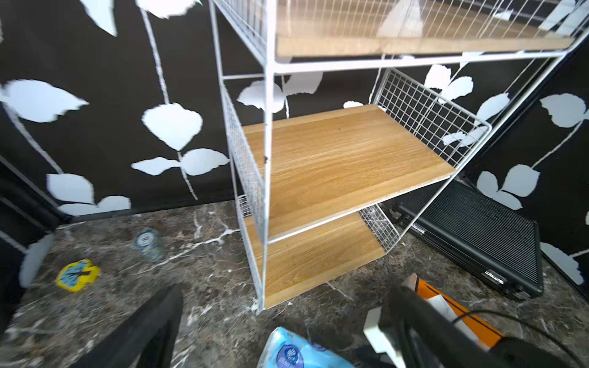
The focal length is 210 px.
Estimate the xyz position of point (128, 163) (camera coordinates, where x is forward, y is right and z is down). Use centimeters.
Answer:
(43.6, -33.9, -3.0)

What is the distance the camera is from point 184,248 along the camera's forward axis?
45.0 cm

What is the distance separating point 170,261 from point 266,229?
1.102 ft

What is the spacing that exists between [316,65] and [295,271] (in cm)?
39.1

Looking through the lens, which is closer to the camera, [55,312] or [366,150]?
[366,150]

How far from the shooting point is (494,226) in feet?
1.58

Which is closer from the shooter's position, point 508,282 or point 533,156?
point 508,282

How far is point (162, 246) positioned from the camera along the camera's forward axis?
1.438 ft

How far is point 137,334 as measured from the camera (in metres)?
0.06

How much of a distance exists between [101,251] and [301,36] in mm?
557

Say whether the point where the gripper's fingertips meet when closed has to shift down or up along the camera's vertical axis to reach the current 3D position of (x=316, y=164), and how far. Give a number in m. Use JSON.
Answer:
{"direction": "up", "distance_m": 0.069}

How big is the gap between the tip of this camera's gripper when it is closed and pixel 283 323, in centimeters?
34.4

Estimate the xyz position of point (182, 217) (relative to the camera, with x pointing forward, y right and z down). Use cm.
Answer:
(49.7, -25.6, 8.7)

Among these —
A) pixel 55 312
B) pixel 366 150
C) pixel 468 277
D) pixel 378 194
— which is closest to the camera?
pixel 378 194

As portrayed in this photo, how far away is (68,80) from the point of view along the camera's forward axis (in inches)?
12.39

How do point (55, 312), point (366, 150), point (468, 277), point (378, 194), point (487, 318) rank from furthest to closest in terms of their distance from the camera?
point (468, 277) → point (487, 318) → point (55, 312) → point (366, 150) → point (378, 194)

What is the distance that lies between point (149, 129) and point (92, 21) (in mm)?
161

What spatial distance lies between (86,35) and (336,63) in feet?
1.23

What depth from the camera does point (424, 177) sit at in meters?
0.28

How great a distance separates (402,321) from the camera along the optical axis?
88mm

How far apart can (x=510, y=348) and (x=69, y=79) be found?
1.955ft

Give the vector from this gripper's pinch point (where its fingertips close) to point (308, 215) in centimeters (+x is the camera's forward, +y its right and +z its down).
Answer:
(13.7, 2.2, -1.1)

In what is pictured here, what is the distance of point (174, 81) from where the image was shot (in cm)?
34.9

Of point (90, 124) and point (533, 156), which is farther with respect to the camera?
point (533, 156)

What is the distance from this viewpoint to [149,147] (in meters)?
0.42

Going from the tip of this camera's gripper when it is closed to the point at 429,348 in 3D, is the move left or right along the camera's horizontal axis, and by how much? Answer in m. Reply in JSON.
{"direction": "right", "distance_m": 0.049}

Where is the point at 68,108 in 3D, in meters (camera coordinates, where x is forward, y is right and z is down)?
(0.341, -0.364, -0.108)
